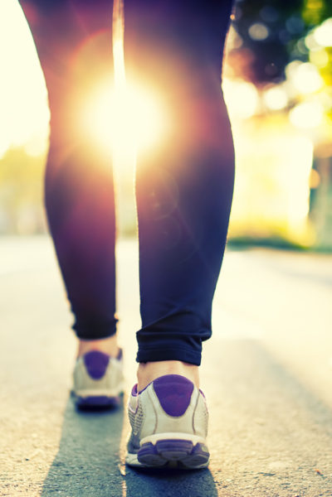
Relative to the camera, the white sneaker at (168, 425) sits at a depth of 36.4 inches.
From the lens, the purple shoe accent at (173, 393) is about 37.1 inches away.
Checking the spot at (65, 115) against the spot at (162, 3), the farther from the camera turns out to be the spot at (65, 115).
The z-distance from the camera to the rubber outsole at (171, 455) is 35.6 inches.
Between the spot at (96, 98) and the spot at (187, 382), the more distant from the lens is the spot at (96, 98).
